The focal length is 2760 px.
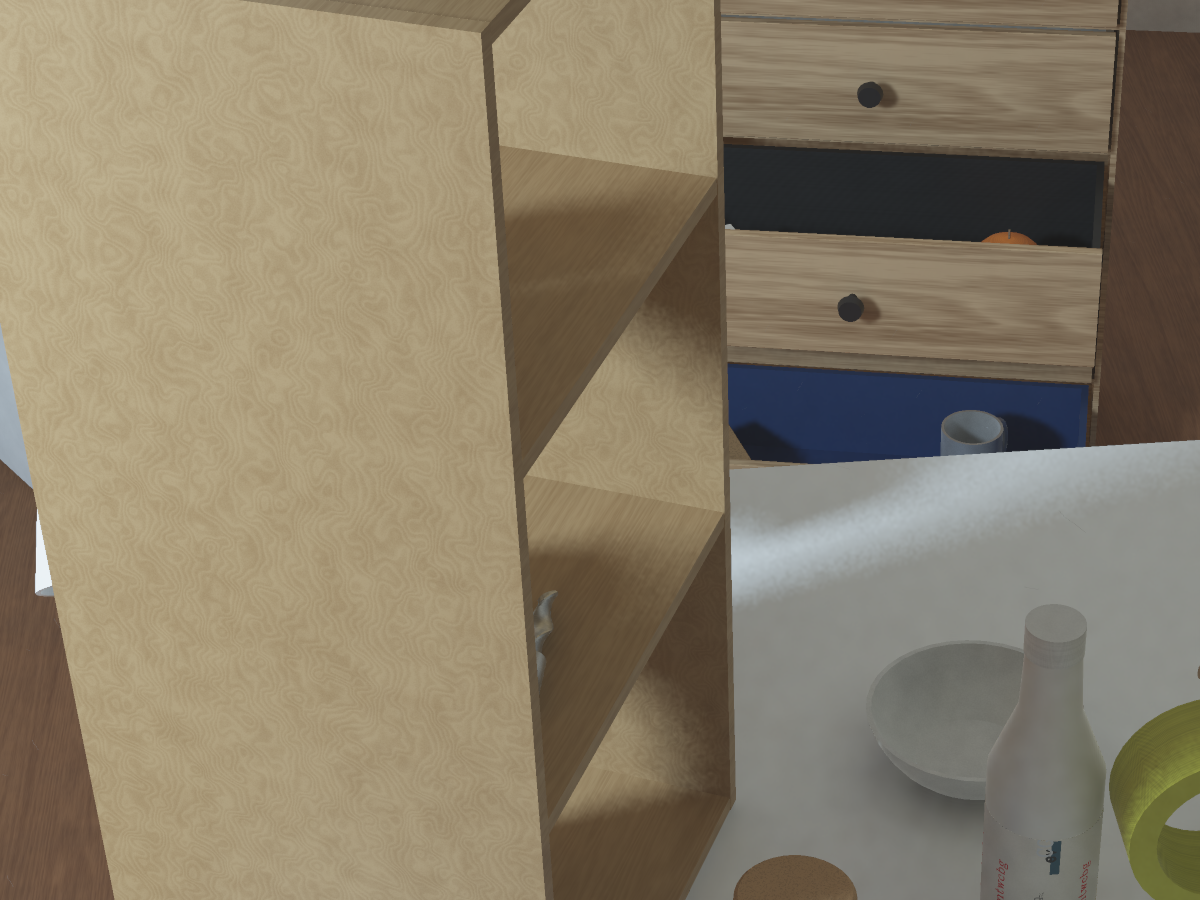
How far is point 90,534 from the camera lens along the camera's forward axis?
1261 mm

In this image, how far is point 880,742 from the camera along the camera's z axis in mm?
1566

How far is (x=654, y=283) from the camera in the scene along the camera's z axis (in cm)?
128.1

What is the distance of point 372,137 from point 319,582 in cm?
23.7

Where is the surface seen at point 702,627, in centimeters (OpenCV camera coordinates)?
(5.6, 9.7, 151.2)

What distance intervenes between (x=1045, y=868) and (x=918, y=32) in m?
1.619

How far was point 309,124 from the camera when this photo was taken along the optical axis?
3.556 feet

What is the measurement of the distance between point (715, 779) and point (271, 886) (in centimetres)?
31.6

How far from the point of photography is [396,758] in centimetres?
127.0

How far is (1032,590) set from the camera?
1740 millimetres

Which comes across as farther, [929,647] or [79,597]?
[929,647]

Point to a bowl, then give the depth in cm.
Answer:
(945, 712), 163.5 cm

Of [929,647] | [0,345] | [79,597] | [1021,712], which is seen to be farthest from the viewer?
[0,345]

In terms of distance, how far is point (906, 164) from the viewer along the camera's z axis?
118.71 inches

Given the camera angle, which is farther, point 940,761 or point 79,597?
point 940,761

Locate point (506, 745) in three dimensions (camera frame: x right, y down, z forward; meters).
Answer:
(-0.042, 0.133, 1.239)

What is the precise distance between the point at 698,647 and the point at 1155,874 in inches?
11.39

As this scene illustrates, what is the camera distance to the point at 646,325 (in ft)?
4.626
